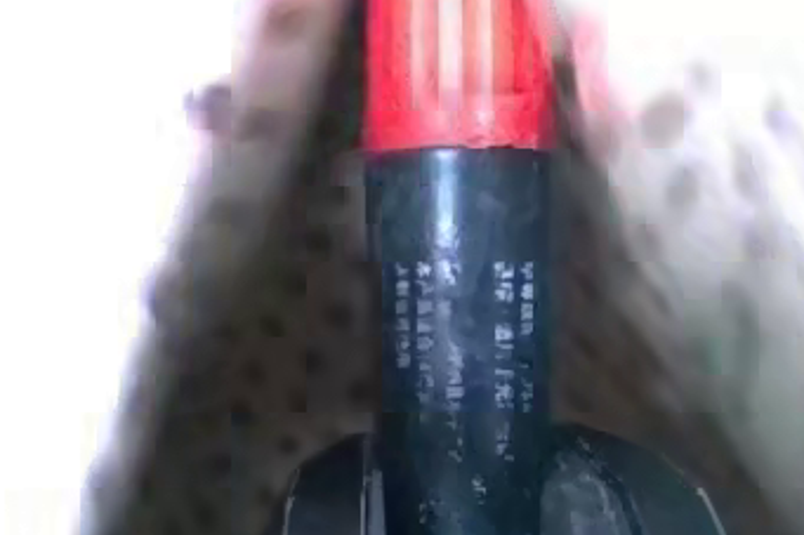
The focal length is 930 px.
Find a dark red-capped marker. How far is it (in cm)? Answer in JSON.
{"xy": [458, 57], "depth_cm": 7.7}
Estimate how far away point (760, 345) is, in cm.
7.4
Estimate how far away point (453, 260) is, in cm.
7.8
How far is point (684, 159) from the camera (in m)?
0.073
